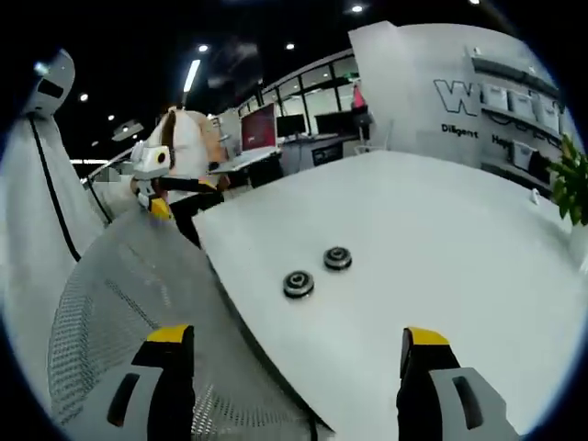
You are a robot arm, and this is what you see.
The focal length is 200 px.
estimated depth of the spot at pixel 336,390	14.0 centimetres
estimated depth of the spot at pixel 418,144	158.0 centimetres
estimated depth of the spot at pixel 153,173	28.6 centimetres
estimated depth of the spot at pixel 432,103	130.2 centimetres
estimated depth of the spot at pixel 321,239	36.9 centimetres
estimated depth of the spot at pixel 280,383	16.4 centimetres
